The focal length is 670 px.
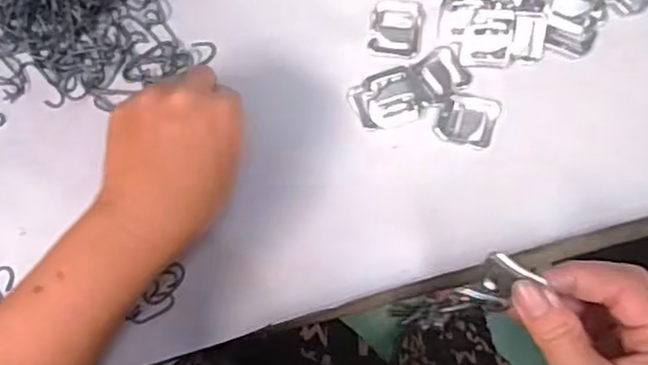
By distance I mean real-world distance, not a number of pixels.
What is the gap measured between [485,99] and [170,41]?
207mm

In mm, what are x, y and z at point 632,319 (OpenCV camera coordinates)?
(132, 62, 312)

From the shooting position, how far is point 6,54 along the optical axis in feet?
1.474

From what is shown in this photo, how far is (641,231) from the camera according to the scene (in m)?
0.491

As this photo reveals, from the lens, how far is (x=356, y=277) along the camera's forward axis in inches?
16.73

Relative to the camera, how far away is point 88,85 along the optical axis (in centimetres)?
44.6

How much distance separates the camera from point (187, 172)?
343 millimetres

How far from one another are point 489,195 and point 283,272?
13.5cm

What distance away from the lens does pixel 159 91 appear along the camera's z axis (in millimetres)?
357

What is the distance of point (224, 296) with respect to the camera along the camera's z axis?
42.0cm

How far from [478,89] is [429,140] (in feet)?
0.147

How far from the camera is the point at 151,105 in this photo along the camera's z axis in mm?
352

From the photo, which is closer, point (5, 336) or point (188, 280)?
point (5, 336)

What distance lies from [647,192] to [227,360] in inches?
11.43

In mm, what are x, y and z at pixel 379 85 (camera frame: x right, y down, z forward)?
(31, -59, 449)

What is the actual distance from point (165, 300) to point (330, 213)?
0.119 m

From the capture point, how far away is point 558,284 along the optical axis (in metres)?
0.324

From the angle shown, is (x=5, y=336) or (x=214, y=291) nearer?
(x=5, y=336)

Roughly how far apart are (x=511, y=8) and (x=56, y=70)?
0.295m

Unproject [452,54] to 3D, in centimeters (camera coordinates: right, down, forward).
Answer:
(7.7, -7.8, 45.4)

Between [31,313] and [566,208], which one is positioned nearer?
[31,313]
